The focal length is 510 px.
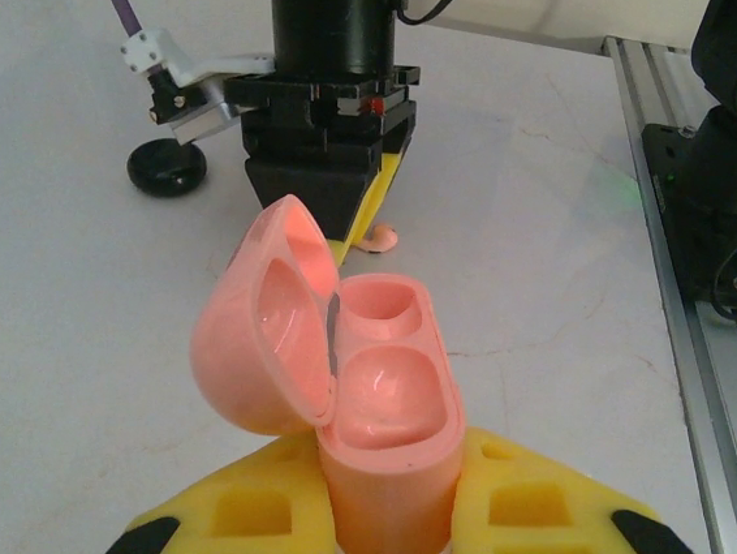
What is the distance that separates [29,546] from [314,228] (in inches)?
7.31

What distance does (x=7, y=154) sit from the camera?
357mm

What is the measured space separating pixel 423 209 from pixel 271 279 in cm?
27.3

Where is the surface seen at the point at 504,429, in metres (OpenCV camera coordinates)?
(0.064, 0.071, 0.239)

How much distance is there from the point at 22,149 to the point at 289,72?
0.811ft

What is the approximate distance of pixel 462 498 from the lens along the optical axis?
0.066 m

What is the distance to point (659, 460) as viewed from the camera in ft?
0.761

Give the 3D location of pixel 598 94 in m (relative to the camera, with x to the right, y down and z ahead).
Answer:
(0.219, -0.173, 0.474)

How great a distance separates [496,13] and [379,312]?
0.594 metres

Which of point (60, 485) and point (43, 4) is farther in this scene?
point (43, 4)

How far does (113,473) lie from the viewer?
0.216 meters

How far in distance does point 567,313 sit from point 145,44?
258 mm

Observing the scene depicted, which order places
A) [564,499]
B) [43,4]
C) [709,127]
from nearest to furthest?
[564,499] → [709,127] → [43,4]

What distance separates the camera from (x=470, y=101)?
44.8 centimetres

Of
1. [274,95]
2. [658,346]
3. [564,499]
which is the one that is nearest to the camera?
[564,499]

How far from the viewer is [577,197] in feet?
1.191

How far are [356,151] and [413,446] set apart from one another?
0.562 feet

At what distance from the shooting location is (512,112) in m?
0.439

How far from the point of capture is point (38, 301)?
27.4 centimetres

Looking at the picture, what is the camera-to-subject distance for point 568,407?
0.248 meters

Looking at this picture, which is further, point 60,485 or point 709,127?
point 709,127

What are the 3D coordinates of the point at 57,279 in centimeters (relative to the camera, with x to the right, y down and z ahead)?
(-17.0, 0.1, 28.5)

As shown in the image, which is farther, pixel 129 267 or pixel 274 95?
pixel 129 267
